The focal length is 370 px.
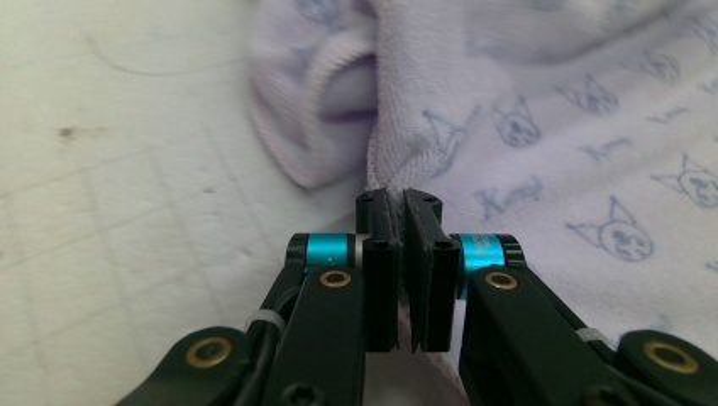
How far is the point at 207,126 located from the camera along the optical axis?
0.132 m

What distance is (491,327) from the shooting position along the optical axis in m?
0.061

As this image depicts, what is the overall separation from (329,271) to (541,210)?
79 millimetres

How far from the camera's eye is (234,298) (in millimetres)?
101

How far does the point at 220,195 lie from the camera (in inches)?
4.64

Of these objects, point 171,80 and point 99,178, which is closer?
point 99,178

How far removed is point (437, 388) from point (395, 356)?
1.3cm

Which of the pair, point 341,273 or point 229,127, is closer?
point 341,273

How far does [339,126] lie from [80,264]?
82mm

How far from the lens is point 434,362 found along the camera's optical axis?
8.6 centimetres

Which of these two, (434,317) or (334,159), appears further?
(334,159)

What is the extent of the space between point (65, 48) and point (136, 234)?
0.302 ft

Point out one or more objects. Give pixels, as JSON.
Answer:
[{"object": "towel", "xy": [544, 127]}]

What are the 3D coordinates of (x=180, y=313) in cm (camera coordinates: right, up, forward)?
(-4.7, -2.9, 9.7)

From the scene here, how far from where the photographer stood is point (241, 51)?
0.157 metres

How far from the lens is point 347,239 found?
83 mm

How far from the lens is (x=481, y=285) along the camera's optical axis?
0.222ft

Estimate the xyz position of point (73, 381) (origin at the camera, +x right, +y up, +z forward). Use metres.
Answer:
(-0.067, -0.042, 0.085)
